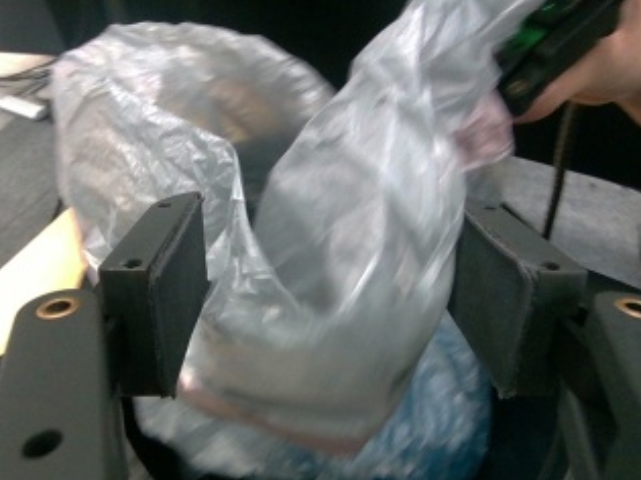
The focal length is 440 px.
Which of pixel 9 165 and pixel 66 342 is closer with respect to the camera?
pixel 66 342

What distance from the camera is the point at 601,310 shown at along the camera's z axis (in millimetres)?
72

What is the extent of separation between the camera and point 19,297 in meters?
0.485

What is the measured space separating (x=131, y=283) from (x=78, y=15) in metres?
2.074

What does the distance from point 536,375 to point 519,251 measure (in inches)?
0.91

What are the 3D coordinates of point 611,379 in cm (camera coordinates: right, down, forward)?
(4.1, 2.0, 6.4)

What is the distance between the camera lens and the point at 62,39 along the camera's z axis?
1.691 metres

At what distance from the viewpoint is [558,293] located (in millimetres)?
78

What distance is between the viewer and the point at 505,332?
8.6cm

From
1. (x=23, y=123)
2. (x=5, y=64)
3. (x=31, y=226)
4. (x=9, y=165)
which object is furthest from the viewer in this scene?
(x=5, y=64)

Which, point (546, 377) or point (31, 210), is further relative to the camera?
point (31, 210)

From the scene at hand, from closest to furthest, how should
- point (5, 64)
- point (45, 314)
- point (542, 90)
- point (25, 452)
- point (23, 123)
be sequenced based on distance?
point (25, 452) → point (45, 314) → point (542, 90) → point (23, 123) → point (5, 64)

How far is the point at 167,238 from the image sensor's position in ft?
0.278

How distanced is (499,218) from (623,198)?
1949 mm

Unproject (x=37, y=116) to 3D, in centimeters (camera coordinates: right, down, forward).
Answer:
(-110.5, -48.1, 165.6)

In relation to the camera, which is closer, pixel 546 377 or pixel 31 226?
pixel 546 377

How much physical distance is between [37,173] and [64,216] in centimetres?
112.9

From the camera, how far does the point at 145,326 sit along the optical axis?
76 mm

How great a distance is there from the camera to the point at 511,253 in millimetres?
83

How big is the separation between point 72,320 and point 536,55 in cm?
20.9

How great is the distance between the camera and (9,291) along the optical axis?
48.9 centimetres

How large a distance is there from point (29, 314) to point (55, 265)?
0.528 meters

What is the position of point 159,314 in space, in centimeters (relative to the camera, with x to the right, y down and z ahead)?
(-2.9, 1.3, 7.7)
